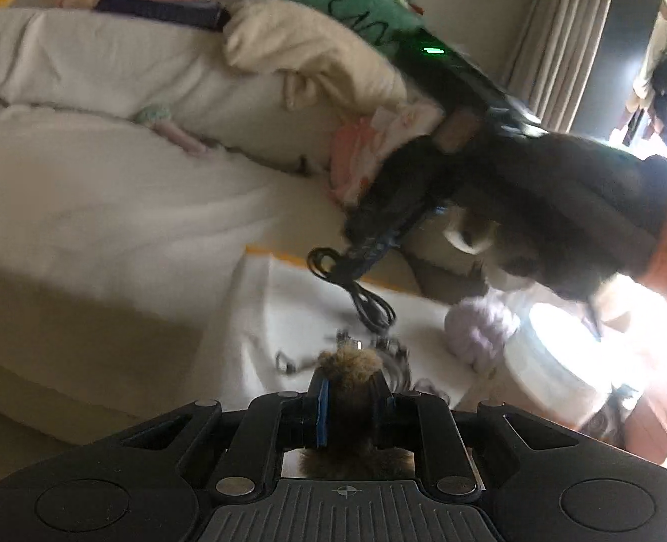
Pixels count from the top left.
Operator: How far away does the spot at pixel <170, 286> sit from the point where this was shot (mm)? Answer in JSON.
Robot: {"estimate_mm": 374}
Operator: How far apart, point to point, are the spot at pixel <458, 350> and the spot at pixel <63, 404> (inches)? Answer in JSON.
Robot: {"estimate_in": 19.6}
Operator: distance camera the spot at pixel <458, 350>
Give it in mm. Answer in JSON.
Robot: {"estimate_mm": 303}
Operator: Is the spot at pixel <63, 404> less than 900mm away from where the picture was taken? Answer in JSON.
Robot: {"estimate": true}
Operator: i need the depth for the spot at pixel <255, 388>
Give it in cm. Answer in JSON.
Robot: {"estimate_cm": 20.1}
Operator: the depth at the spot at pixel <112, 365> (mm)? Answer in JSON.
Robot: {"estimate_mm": 367}
